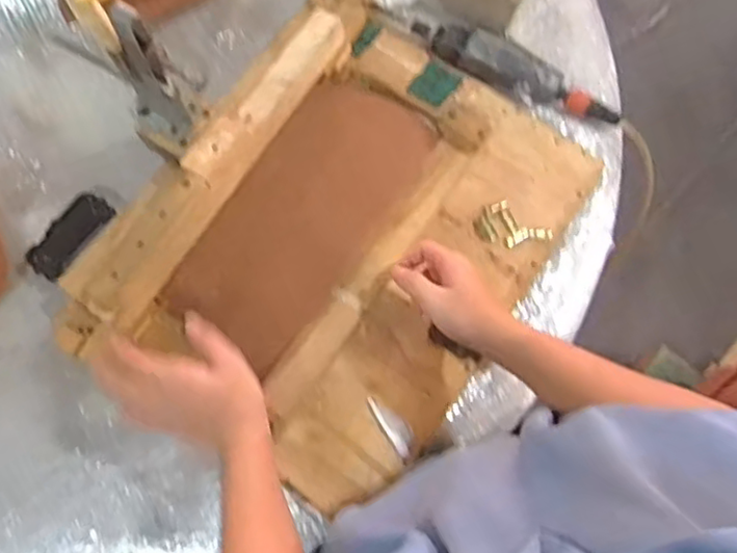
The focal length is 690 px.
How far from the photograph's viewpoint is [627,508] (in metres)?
0.292

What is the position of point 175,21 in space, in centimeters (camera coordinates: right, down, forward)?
(-25.1, -33.2, 90.2)

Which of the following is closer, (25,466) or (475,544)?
(475,544)

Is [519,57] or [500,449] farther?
[519,57]

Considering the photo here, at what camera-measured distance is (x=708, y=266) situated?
1.752 meters

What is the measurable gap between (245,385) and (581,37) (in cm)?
63.4

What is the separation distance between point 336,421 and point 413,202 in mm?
261

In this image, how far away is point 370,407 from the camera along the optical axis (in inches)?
30.54

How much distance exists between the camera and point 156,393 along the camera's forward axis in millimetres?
624

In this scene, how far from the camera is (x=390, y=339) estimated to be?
0.798m

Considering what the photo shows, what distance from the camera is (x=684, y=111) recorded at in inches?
70.29

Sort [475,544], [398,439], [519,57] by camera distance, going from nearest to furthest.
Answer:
1. [475,544]
2. [398,439]
3. [519,57]

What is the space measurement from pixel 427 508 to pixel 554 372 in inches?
8.68

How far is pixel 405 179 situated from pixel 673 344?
0.988m

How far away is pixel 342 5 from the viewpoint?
0.835 m

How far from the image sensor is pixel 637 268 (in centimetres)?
148.9

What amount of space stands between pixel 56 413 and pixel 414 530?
0.544 m

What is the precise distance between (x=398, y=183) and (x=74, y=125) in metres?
0.415

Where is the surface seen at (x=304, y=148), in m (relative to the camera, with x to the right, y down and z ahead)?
(-0.072, -0.144, 0.778)

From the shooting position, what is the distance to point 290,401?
0.735 metres

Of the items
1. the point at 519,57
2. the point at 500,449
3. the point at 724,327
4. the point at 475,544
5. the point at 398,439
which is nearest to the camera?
the point at 475,544

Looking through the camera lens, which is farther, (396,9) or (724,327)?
(724,327)

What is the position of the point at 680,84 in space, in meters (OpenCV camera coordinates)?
(0.799, -0.491, 1.779)
